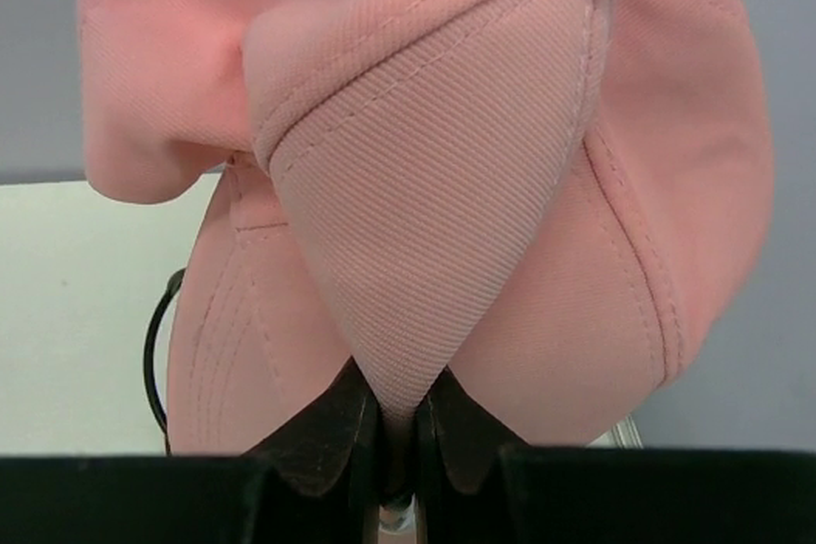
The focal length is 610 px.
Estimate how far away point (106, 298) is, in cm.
48.4
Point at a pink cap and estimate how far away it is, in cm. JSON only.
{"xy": [483, 115], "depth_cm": 9.7}
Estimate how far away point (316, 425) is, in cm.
9.1
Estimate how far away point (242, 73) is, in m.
0.118
